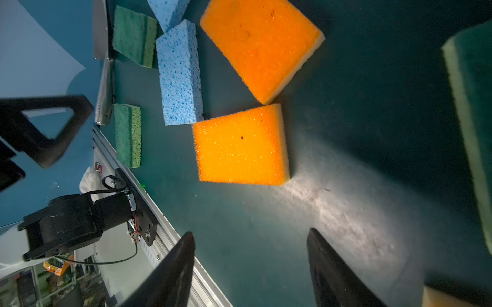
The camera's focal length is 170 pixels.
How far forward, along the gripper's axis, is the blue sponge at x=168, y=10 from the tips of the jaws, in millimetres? 221 millimetres
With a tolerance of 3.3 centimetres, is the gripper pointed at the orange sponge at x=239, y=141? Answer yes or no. Yes
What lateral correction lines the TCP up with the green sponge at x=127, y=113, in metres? Left by 0.232 metres
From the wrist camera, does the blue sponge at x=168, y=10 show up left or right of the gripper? Left
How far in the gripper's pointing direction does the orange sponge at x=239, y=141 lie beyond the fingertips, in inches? 3.8 inches
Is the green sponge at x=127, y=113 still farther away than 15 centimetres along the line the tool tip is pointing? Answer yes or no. Yes
